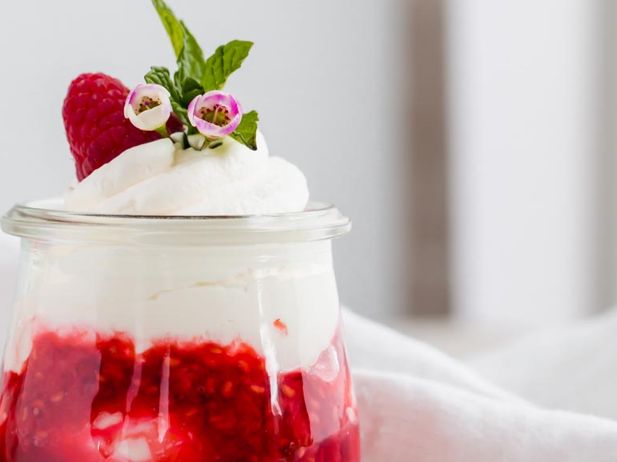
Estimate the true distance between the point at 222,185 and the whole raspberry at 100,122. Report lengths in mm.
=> Estimated: 29 millimetres.
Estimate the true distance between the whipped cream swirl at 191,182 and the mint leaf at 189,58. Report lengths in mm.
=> Estimated: 33 millimetres.
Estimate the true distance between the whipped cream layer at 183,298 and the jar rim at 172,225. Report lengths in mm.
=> Estimated: 14 millimetres.
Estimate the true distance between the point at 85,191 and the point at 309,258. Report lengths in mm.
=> Estimated: 46 millimetres.
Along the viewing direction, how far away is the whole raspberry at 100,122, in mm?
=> It's about 267 millimetres away.
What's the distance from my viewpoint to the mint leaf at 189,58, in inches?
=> It's about 10.9 inches away.
